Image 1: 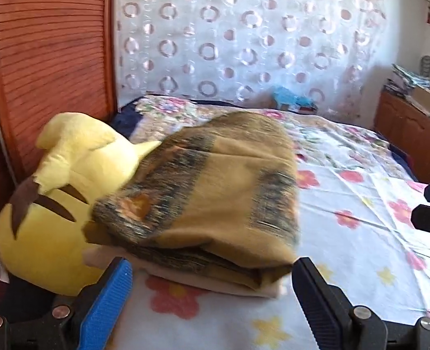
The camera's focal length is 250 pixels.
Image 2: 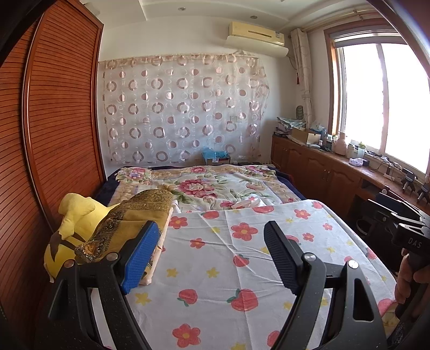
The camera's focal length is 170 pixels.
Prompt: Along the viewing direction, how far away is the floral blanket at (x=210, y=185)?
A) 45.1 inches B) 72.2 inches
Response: A) 45.1 inches

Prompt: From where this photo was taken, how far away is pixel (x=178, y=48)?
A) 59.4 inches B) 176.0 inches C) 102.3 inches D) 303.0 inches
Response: A) 59.4 inches

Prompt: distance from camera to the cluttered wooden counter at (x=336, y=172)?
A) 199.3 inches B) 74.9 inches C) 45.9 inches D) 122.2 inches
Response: C) 45.9 inches

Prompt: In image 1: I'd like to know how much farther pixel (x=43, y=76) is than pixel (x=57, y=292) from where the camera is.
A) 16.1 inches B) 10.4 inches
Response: B) 10.4 inches

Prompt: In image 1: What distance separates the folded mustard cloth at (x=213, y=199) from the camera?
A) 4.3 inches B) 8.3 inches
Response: B) 8.3 inches

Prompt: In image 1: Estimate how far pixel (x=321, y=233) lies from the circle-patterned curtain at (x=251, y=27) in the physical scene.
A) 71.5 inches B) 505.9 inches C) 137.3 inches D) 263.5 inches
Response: A) 71.5 inches

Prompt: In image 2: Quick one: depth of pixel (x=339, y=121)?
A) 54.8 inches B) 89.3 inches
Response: A) 54.8 inches

